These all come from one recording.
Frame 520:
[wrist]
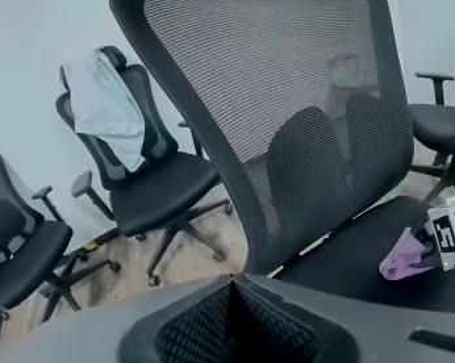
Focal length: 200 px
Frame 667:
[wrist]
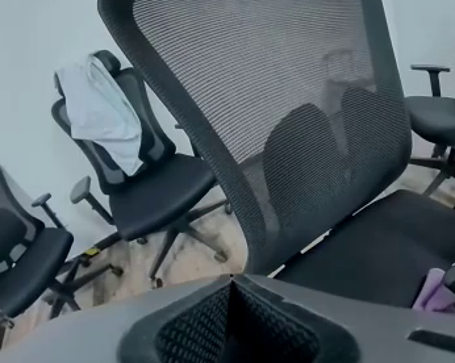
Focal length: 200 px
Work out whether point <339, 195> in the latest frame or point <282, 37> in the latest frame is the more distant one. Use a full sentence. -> For point <339, 195> in the latest frame versus point <282, 37> in the latest frame, the deeper object is point <339, 195> in the latest frame.
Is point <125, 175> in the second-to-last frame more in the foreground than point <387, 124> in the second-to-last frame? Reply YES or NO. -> NO.
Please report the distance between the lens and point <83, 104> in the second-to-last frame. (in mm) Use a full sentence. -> The distance from the camera to point <83, 104> in the second-to-last frame is 806 millimeters.
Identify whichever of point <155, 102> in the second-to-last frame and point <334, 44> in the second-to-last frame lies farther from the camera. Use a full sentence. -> As for point <155, 102> in the second-to-last frame and point <334, 44> in the second-to-last frame, the farther away is point <155, 102> in the second-to-last frame.
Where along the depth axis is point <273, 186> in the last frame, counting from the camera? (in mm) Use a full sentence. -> Along the camera's viewing axis, point <273, 186> in the last frame is 278 millimeters out.
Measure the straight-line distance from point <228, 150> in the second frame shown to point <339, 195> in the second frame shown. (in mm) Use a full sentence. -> A straight line from point <228, 150> in the second frame shown to point <339, 195> in the second frame shown would be 227 millimeters long.
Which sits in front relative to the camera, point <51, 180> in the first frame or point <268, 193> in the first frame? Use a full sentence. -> Of point <51, 180> in the first frame and point <268, 193> in the first frame, the lower depth value goes to point <268, 193> in the first frame.
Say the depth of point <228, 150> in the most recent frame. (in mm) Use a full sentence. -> By my estimate, point <228, 150> in the most recent frame is 248 millimeters from the camera.
